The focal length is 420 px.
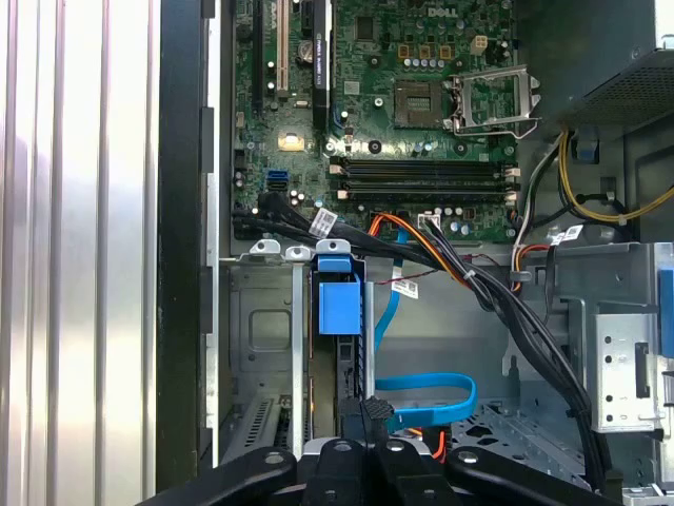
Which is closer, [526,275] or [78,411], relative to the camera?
[526,275]

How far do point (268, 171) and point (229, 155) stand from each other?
35 millimetres

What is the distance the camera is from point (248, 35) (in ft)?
1.146

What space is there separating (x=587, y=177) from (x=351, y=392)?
311mm

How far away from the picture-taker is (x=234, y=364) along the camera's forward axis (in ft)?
1.170

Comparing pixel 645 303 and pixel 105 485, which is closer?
pixel 645 303

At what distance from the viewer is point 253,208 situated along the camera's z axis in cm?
34.7

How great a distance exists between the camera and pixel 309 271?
0.217 metres

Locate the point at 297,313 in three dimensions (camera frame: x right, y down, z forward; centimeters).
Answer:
(-1.9, 2.8, 21.2)

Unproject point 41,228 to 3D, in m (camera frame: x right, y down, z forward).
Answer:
(-0.254, -0.027, 0.357)

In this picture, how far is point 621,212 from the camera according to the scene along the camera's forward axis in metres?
0.376

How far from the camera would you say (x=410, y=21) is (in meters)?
0.364

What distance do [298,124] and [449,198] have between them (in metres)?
0.142

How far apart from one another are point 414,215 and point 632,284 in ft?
0.539

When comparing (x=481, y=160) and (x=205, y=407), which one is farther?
(x=481, y=160)

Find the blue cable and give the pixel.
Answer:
(423, 380)

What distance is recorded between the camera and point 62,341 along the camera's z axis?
0.354 meters

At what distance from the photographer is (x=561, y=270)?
0.300m

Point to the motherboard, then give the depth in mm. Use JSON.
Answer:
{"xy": [421, 105], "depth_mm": 361}
